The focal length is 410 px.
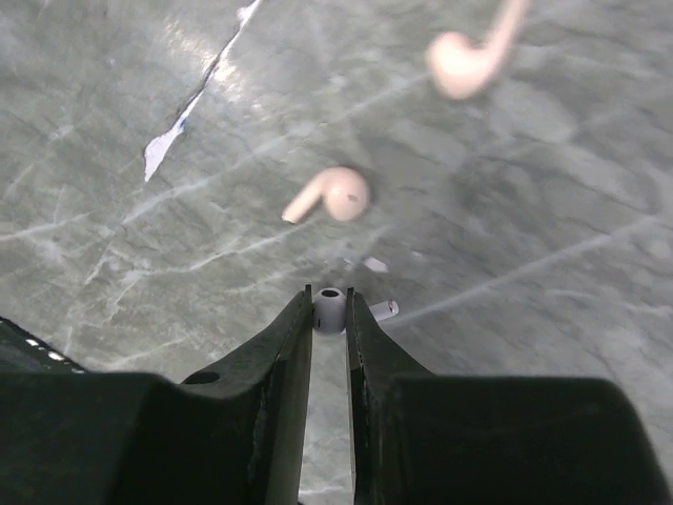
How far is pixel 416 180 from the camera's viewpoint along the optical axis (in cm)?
14.0

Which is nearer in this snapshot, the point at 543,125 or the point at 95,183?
the point at 543,125

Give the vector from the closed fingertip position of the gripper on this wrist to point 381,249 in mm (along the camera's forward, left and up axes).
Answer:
(3, -19, 19)

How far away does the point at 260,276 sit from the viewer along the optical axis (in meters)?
0.162

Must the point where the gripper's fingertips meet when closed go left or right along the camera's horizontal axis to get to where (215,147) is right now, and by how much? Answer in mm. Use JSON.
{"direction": "left", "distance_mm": 39}

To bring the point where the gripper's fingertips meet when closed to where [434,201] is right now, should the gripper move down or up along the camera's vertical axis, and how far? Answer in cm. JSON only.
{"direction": "up", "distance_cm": 3.5}

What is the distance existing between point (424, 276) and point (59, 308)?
0.157 metres

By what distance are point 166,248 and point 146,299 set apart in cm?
2.8

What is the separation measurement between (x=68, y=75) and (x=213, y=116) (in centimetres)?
5.0

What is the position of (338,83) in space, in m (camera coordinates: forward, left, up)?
(0.129, 0.002, 0.052)

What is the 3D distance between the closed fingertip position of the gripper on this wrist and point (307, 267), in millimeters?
17

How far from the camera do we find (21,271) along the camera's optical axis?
6.80 inches

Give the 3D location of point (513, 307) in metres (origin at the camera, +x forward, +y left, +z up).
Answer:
(0.157, -0.064, -0.022)

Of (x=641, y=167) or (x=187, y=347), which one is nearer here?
(x=641, y=167)

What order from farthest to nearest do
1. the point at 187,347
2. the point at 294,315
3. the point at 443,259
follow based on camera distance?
the point at 187,347 → the point at 443,259 → the point at 294,315

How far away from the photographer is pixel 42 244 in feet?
0.544

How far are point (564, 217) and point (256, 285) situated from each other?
115 mm

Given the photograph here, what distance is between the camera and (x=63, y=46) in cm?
13.2

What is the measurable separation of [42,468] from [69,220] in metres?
0.158

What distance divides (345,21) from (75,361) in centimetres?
18.8

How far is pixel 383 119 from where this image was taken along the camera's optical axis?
0.434 ft

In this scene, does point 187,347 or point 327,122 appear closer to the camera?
point 327,122

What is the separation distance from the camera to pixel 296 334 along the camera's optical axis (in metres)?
0.101

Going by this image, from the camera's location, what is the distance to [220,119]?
137 millimetres

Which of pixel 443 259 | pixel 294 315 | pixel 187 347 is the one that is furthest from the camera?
pixel 187 347

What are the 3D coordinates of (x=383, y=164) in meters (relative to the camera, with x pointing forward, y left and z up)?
(0.138, -0.013, 0.029)

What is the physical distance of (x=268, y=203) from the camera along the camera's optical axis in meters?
0.148
